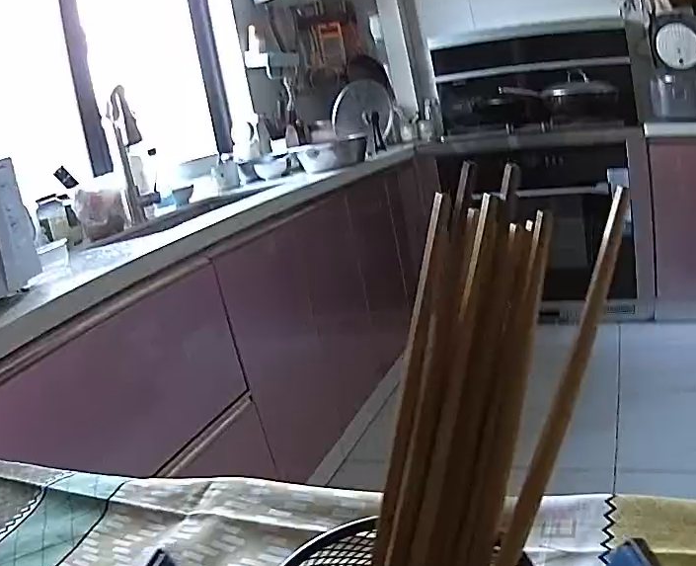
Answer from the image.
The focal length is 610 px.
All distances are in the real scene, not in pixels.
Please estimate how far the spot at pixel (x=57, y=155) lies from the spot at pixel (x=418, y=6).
approx. 1.84m
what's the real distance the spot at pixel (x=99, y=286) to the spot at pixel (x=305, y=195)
approx. 0.76m
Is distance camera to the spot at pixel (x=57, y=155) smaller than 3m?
yep
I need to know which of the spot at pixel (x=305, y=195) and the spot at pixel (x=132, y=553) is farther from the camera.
the spot at pixel (x=305, y=195)
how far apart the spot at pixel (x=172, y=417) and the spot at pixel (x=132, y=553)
approx. 0.75m
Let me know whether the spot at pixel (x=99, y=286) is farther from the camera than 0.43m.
yep
